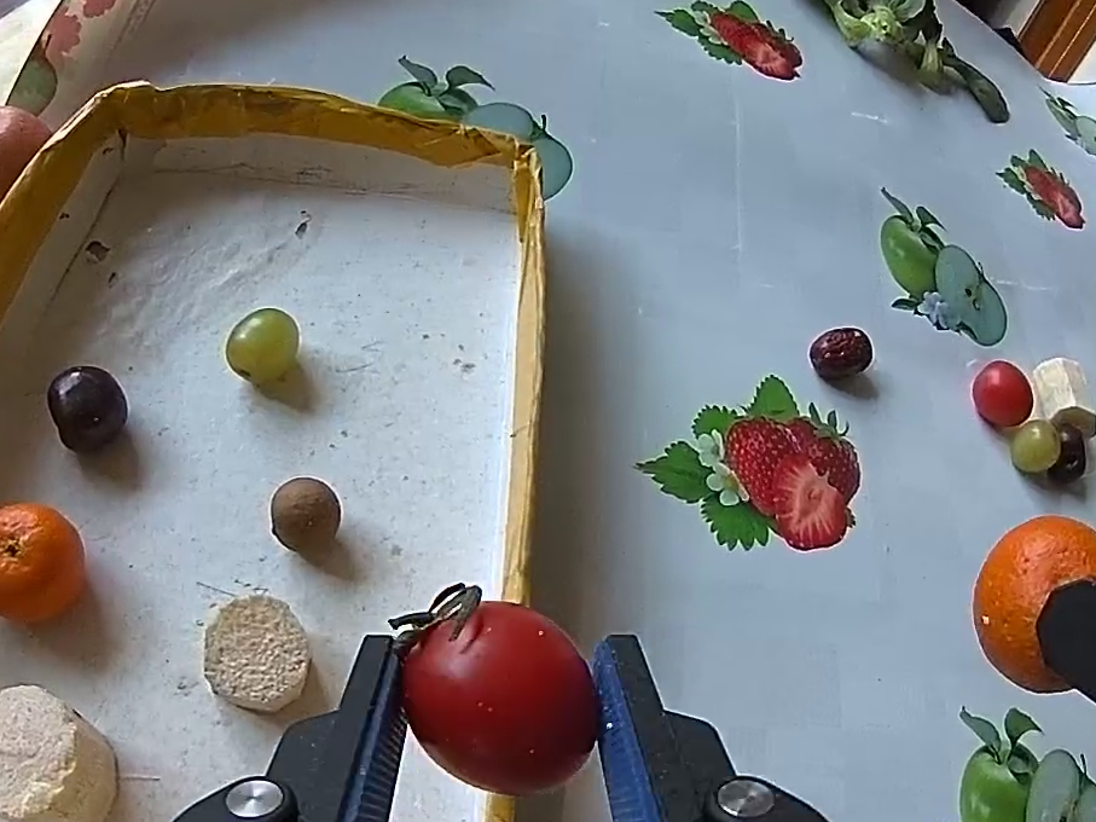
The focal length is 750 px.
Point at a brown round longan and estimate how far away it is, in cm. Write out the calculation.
Pixel: (305, 515)
Opposite edges: (305, 476), (305, 557)
Span in the image = 557 − 476 = 81 px
True span ≈ 2.4 cm
Depth = focal length × true span / span in the image = 750 × 2.4 / 81 = 22.2 cm
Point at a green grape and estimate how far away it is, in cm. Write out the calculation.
Pixel: (262, 345)
Opposite edges: (242, 378), (286, 313)
Span in the image = √((286 − 242)² + (378 − 313)²) = 78 px
True span ≈ 2.6 cm
Depth = focal length × true span / span in the image = 750 × 2.6 / 78 = 25.0 cm
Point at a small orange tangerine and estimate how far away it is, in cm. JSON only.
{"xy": [27, 561], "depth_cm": 17.7}
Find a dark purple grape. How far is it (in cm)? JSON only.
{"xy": [88, 407], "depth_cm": 21.0}
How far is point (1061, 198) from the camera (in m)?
0.396
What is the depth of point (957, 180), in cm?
37.0
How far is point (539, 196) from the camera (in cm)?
25.7
